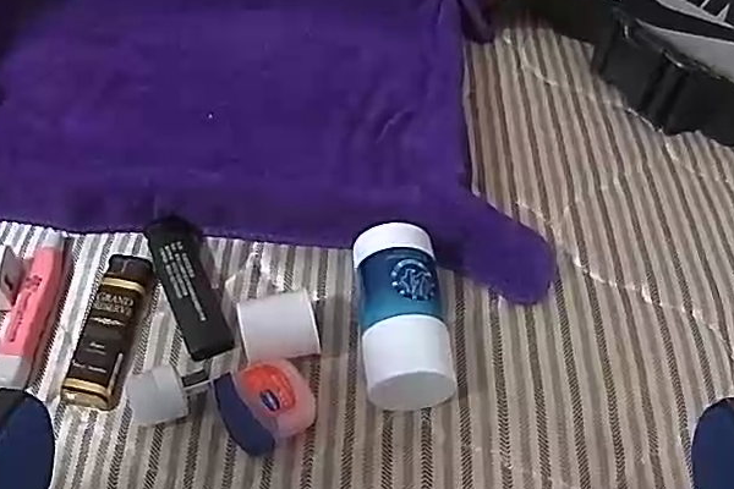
If a scanner read the photo column by column starting from the right, which would it reach first: the blue-and-white bottle at (401, 312) or the pink highlighter at (27, 312)?
the blue-and-white bottle

For someone opposite the camera, to bring the pink highlighter at (27, 312) closer to the black tube at (189, 286), should I say move it to your right or left?
left

Suppose a gust pushed the black tube at (189, 286) leftward in the camera's view. Would that bring it nearer to the blue-and-white bottle at (401, 312) side to side?
no

